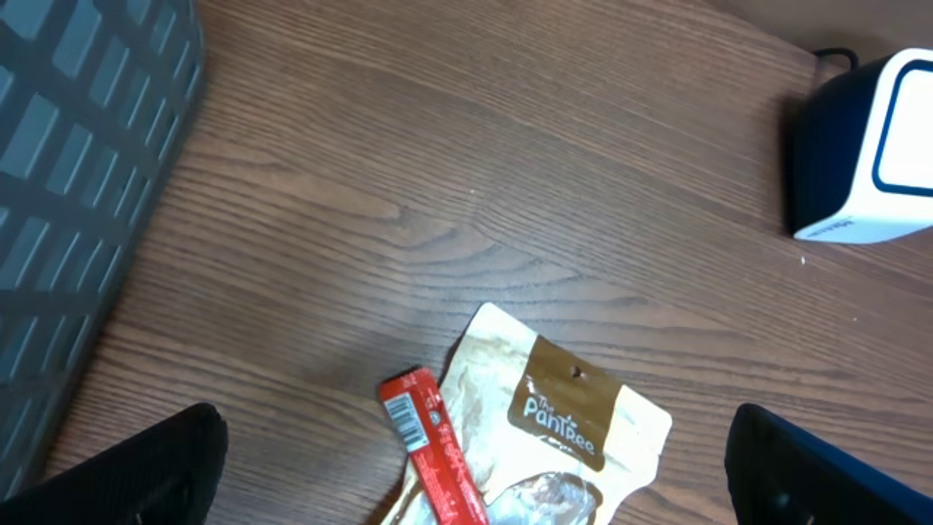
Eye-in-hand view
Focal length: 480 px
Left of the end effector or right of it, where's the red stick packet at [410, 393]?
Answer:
left
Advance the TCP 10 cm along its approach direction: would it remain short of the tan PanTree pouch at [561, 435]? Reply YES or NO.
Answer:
YES
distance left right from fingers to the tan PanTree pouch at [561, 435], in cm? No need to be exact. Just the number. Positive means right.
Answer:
6
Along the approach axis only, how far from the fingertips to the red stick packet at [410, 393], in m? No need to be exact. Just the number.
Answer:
0.15
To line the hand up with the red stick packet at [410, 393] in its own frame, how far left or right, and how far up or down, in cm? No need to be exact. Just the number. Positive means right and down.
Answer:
(-3, 12)
